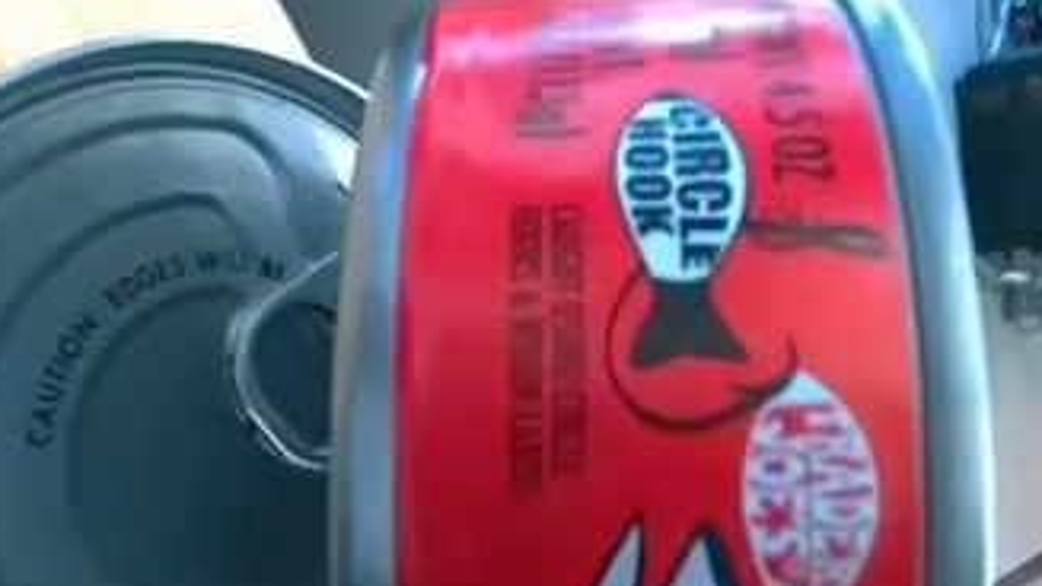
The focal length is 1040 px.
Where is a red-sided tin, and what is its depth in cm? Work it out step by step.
Position in the image: (664, 492)
Endpoints: (332, 486), (989, 481)
Apparent size = √((989 − 332)² + (486 − 481)²) = 657 px
Real size ≈ 3.8 cm
Distance from the camera = focal length × real size / apparent size = 1040 × 3.8 / 657 = 6.0 cm
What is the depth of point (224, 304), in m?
0.104
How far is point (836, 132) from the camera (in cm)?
6.6
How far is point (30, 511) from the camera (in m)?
0.097
